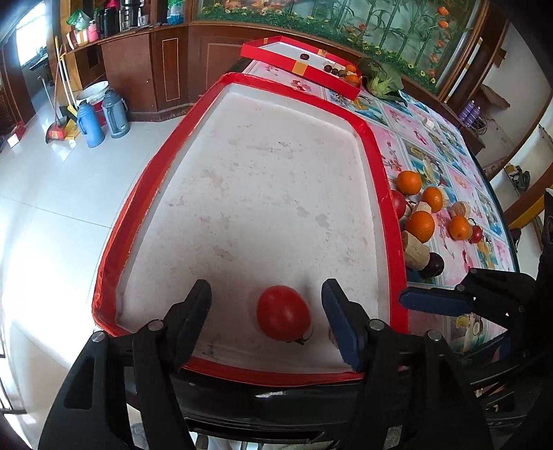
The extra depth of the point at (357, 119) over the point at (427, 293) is 146 millimetres.
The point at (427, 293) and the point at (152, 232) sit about 194 millimetres from each other.
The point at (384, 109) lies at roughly 373 millimetres from the camera.
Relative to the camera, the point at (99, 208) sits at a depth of 901 millimetres.
